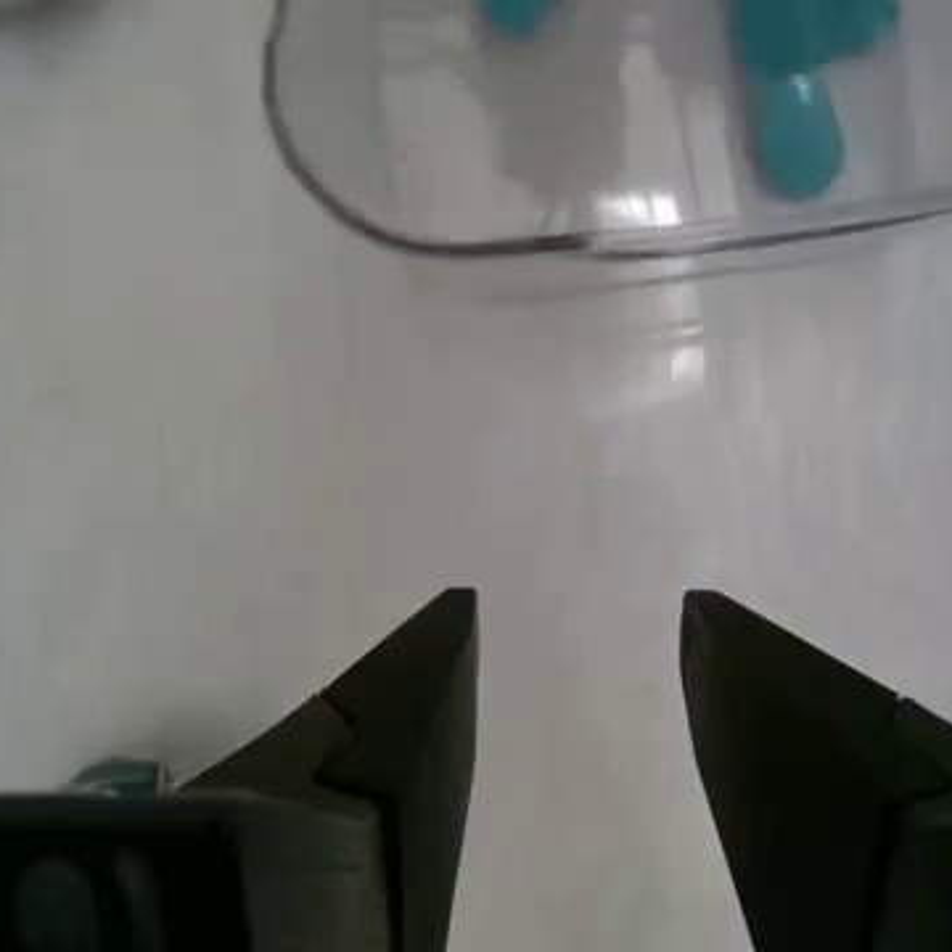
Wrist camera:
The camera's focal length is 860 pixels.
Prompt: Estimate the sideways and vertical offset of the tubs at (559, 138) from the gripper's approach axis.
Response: Right by 0.6 cm; up by 6.1 cm

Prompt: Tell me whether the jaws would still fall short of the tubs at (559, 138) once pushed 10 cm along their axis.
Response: Yes

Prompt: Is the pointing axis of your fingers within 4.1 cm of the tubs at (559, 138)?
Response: No

